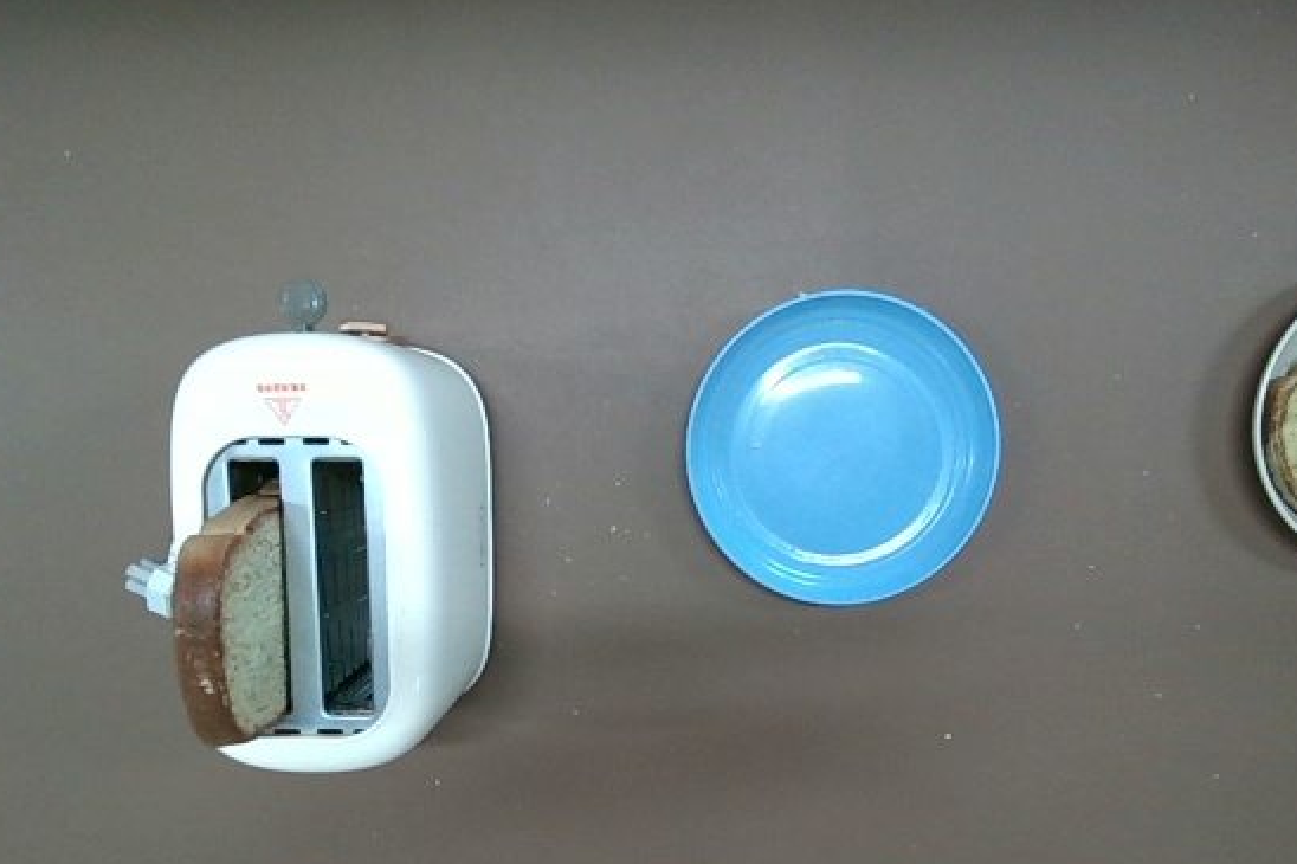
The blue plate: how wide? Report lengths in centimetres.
19.6 centimeters

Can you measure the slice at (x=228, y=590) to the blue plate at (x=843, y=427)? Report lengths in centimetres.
37.9 centimeters

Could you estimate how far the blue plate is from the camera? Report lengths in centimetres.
59.4 centimeters

